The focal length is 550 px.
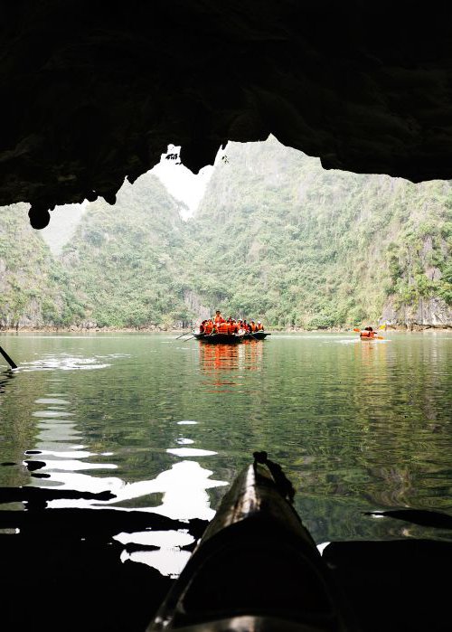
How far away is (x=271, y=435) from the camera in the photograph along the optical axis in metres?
7.29

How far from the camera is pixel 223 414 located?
29.4 feet

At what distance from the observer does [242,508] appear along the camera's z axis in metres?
2.66

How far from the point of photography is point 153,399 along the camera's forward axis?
10.8 meters

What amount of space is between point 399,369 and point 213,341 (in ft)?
57.7

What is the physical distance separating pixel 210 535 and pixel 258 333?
126 feet

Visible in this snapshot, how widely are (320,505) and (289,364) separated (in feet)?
48.3

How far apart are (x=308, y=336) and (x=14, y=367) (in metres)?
48.5

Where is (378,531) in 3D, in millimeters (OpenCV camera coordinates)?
(1038, 1466, 3764)

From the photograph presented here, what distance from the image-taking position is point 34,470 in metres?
5.55

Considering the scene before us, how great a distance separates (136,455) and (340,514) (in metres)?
2.85

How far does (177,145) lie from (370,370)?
11.0 m

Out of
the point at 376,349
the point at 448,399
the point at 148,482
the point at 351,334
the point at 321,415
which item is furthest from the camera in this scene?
the point at 351,334

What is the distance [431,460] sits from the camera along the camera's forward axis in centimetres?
587

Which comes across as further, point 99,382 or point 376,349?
point 376,349

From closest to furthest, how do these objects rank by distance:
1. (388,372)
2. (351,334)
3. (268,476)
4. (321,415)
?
(268,476), (321,415), (388,372), (351,334)

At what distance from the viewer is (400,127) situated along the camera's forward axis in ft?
17.5

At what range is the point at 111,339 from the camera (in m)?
52.0

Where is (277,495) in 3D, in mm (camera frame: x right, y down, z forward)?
(286, 989, 3035)

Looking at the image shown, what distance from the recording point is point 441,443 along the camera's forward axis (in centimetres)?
671

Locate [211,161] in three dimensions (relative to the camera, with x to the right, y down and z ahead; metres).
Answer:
(-0.18, -1.94, 6.93)

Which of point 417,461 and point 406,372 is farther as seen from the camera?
point 406,372

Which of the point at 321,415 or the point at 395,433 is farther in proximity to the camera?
the point at 321,415
